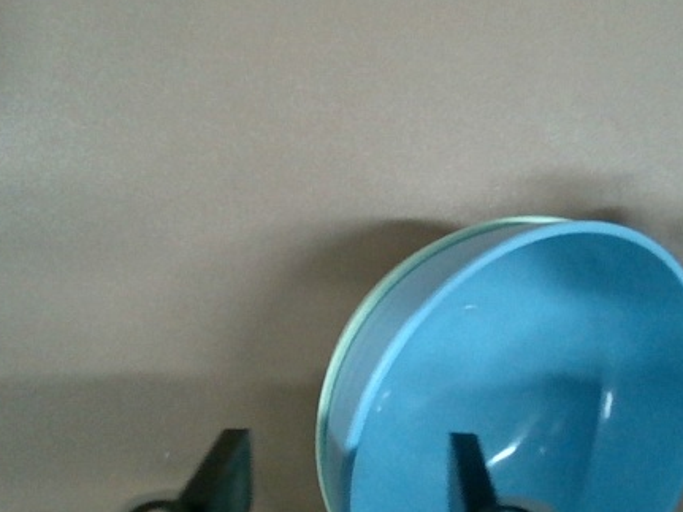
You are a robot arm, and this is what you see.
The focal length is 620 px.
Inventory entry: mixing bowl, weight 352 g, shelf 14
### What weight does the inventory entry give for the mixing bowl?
The entry gives a weight of 352 g.

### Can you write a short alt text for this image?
Dark gripper fingers reach toward stacked round bowls on a plain beige surface.

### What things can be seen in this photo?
A blue bowl nested in a pale green-rimmed one, two dark gripper fingers, and a plain greyish-beige surface.

### How far does pixel (560, 428) lie from the point of view of this shot, in metres?
0.231 metres

### Depth to the blue bowl at (541, 389), please. [metres]
0.231 metres

### what is distance of pixel (46, 409) to the camera
[metres]
0.220 metres

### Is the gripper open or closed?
The gripper is open, with a clear gap between its two fingers.

